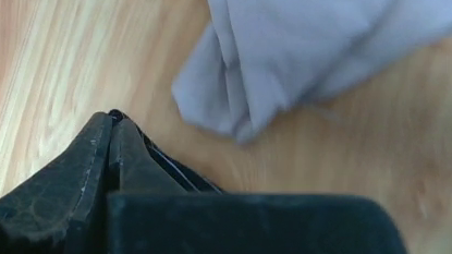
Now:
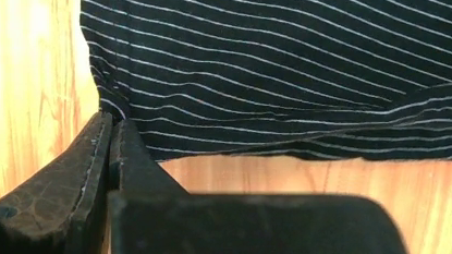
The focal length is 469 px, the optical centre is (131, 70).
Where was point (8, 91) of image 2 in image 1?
out of view
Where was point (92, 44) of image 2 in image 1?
out of view
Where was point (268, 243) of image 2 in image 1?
on the gripper
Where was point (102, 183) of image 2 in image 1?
on the gripper
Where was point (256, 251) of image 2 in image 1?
on the gripper
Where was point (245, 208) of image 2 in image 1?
on the gripper
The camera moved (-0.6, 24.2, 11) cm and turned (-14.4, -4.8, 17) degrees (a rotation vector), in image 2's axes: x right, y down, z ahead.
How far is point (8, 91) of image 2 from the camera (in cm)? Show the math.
Same point in image 1: out of view, so can't triangulate
Depth by eye ≈ 23.2 cm
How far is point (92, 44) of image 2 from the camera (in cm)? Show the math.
Same point in image 1: out of view, so can't triangulate
Depth by eye ≈ 21.3 cm
